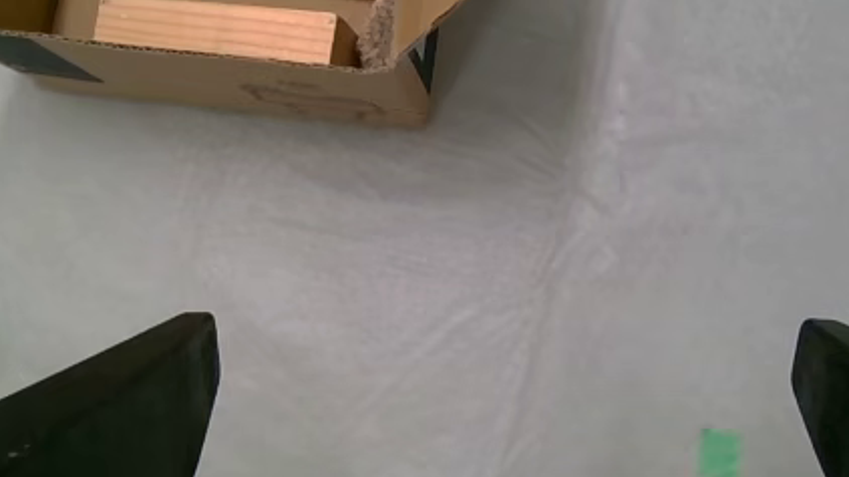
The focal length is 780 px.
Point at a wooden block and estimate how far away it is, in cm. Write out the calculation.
Location: (129, 21)
Endpoints: (98, 19), (354, 41)
Span in pixels = √((354 - 98)² + (41 - 19)²) = 257 px
Actual span ≈ 12.0 cm
Depth = focal length · actual span / span in pixels = 780 · 12.0 / 257 = 36.4 cm
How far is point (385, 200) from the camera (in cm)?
38.6
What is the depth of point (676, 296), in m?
0.36
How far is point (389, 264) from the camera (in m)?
0.38
